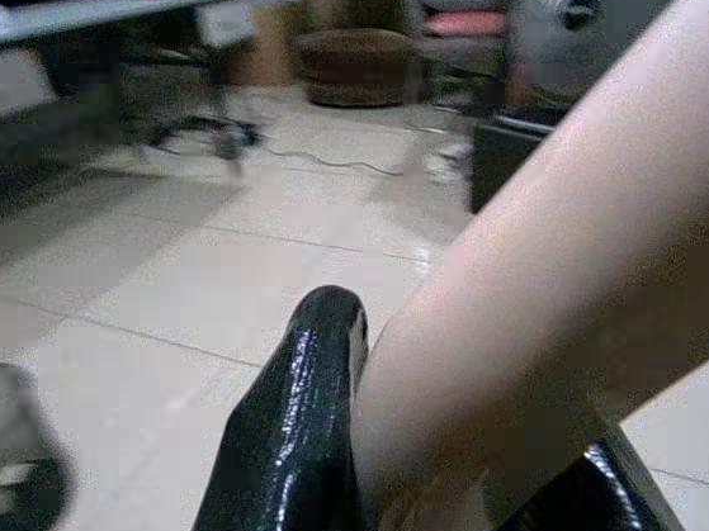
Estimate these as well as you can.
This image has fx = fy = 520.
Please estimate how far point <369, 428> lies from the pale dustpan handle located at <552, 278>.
About 0.032 m.
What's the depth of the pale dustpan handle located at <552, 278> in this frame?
About 0.070 m.
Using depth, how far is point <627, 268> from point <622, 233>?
About 0.005 m.
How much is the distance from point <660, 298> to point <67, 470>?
About 1.093 m.
